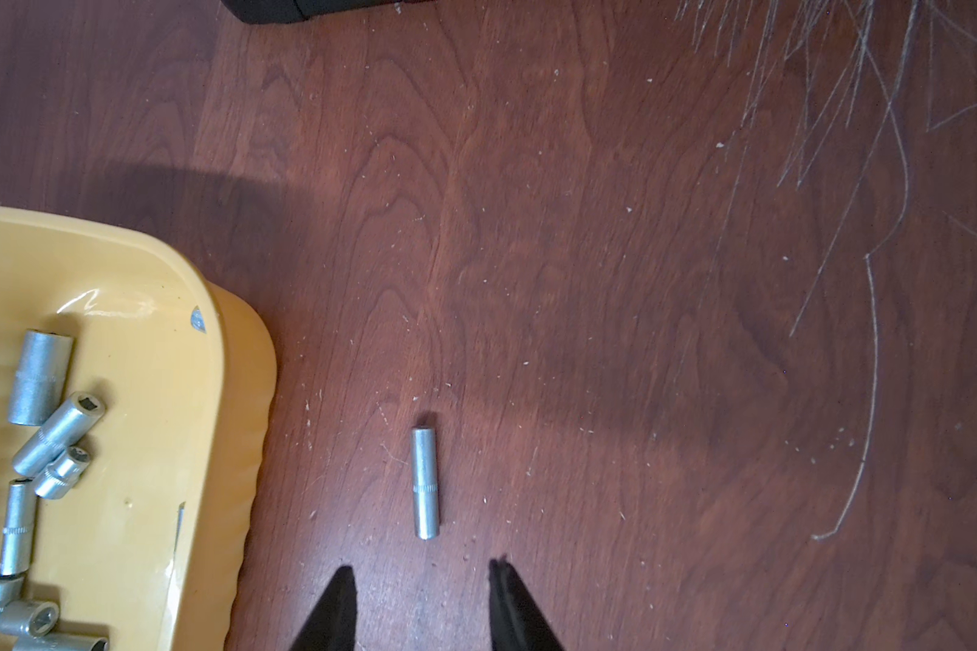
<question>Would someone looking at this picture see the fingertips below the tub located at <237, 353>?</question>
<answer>yes</answer>
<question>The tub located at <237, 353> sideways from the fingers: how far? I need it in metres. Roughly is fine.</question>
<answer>left by 0.08</answer>
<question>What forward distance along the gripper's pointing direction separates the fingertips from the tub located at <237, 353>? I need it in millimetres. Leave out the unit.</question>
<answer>79</answer>
